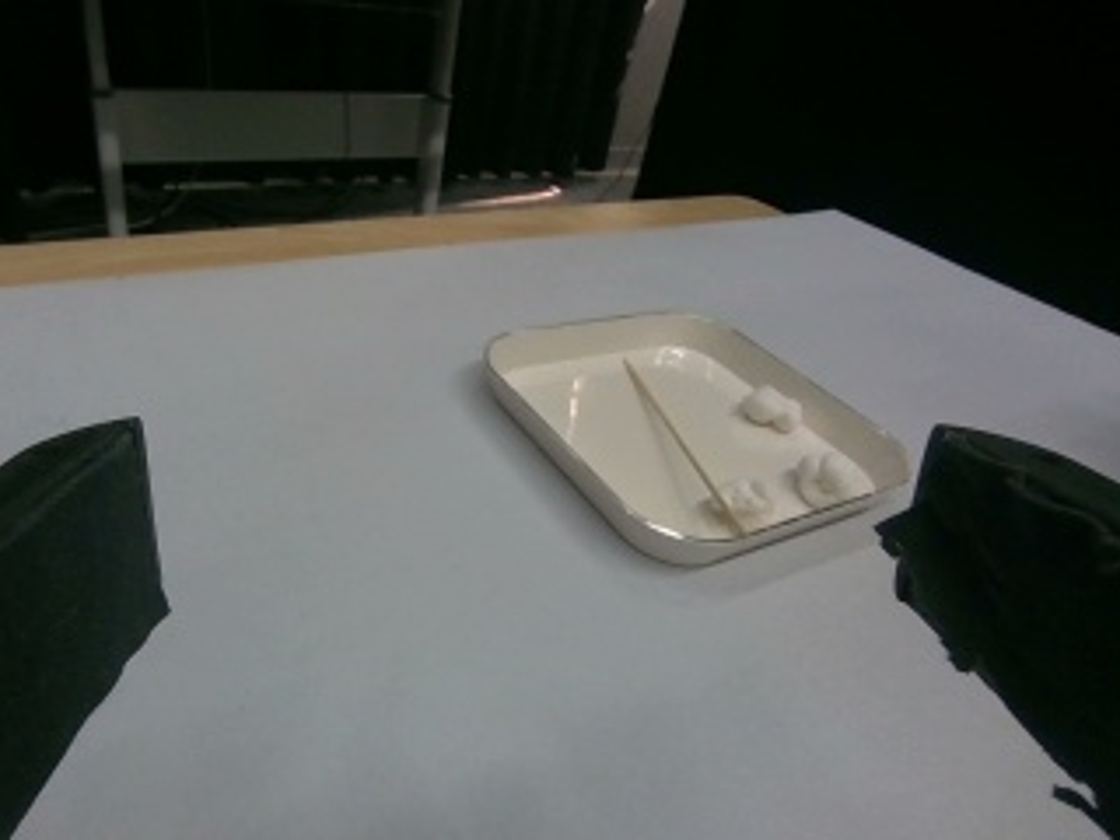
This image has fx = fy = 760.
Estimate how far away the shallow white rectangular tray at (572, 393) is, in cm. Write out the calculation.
Physical size ≈ 15.7 cm
Opposite edges: (525, 329), (815, 525)
Apparent size = √((815 - 525)² + (525 - 329)²) = 350 px
Distance from the camera = focal length × physical size / apparent size = 760 × 15.7 / 350 = 34.1 cm
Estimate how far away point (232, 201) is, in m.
2.116
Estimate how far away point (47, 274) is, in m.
0.422
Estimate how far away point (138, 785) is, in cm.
18.7
